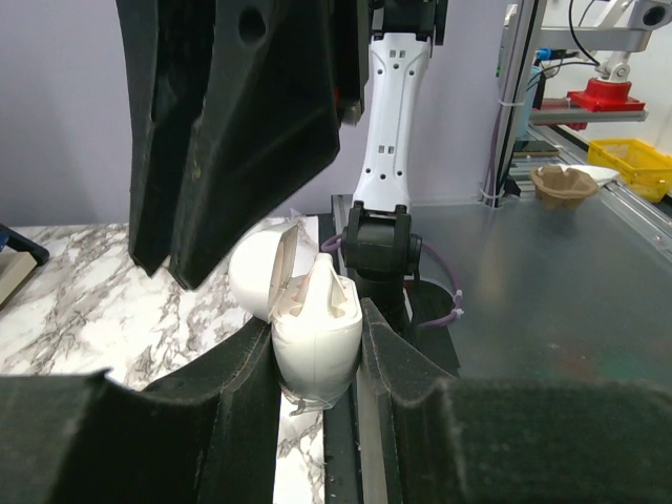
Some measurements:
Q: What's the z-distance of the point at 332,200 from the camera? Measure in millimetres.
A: 786 millimetres
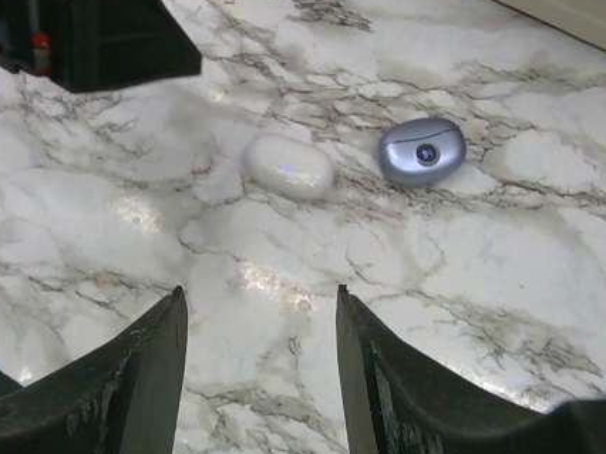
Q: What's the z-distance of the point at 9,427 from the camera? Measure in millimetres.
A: 66 millimetres
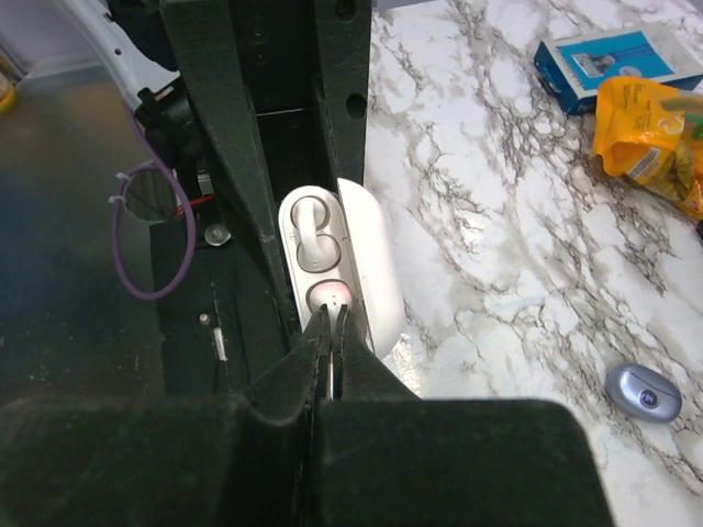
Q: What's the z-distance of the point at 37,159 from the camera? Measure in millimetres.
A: 549 millimetres
